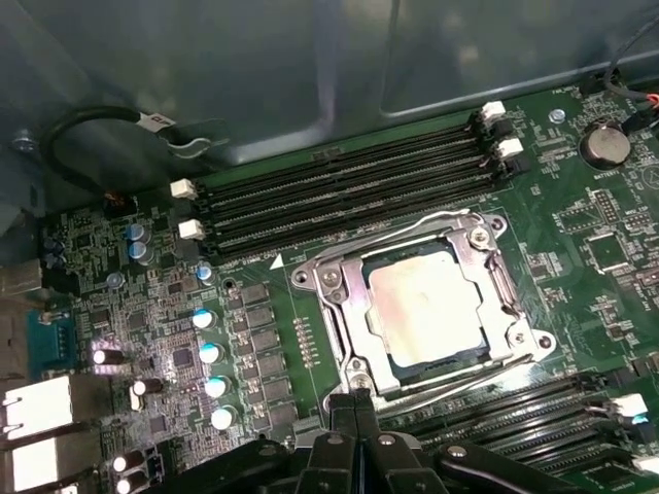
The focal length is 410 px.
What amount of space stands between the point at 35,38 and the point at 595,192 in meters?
0.229

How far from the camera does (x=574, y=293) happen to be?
0.181 meters

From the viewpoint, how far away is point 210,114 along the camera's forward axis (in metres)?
0.168

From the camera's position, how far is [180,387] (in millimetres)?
172

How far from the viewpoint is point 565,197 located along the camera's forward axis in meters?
0.194

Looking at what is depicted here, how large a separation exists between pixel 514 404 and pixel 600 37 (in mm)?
169

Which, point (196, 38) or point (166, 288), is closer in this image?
point (196, 38)

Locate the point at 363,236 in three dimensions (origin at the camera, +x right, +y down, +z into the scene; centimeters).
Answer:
(1.7, -0.7, 18.8)

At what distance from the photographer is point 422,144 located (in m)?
0.198

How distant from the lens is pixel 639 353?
0.174 meters

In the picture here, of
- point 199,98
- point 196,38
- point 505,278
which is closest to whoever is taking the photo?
point 196,38

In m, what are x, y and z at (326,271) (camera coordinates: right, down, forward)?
(0.000, 0.009, 0.180)

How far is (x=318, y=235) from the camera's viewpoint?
18.8 cm

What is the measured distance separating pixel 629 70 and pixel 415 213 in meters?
0.148

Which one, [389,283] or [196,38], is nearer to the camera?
[196,38]

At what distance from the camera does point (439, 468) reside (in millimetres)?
101

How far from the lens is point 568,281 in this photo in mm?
183

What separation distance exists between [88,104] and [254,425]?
0.449ft

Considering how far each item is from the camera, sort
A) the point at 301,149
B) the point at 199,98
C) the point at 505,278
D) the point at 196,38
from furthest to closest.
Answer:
the point at 301,149, the point at 505,278, the point at 199,98, the point at 196,38

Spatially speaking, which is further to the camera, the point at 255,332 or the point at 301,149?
the point at 301,149

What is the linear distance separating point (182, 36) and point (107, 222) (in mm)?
103

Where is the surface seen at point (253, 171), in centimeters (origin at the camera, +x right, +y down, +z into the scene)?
(-3.6, -3.9, 19.9)

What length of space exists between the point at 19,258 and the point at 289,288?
11.1 centimetres
